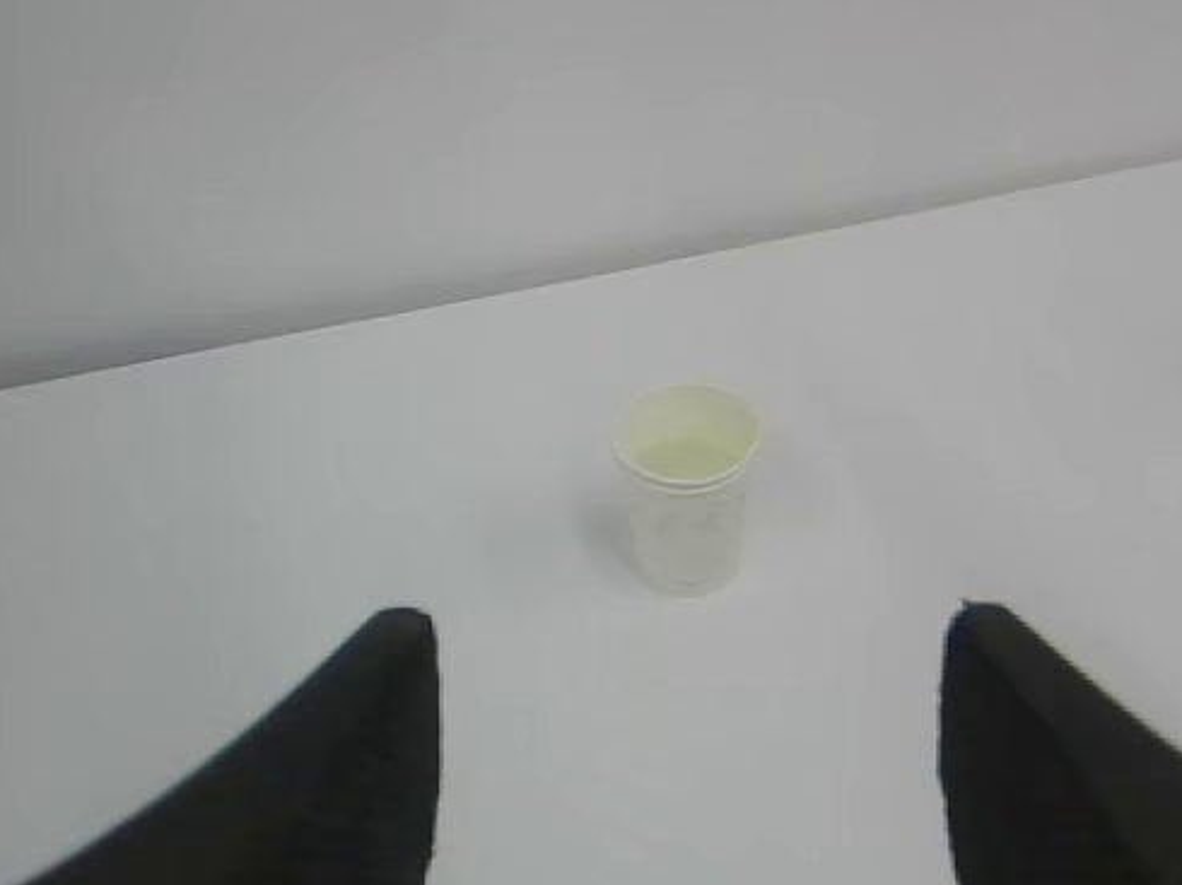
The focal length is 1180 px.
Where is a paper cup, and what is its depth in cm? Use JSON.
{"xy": [686, 440], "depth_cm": 59.6}
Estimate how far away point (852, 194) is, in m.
0.87
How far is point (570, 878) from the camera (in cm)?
47.6
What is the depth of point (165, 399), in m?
0.73
